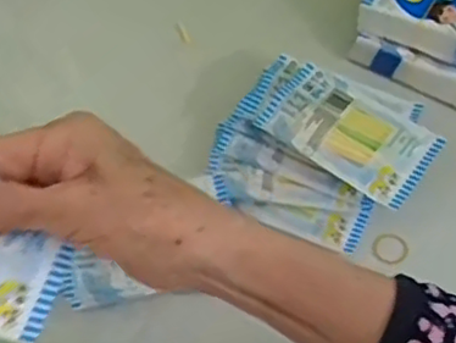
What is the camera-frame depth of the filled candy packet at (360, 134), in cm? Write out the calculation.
Opposite edges: (270, 82), (421, 178)
Physical size parallel to the image plane ≈ 11.4 cm
Size in the image = √((421 - 270)² + (178 - 82)²) = 179 px
Focal length ≈ 750 px
Distance = focal length · physical size / size in the image = 750 · 11.4 / 179 = 47.8 cm
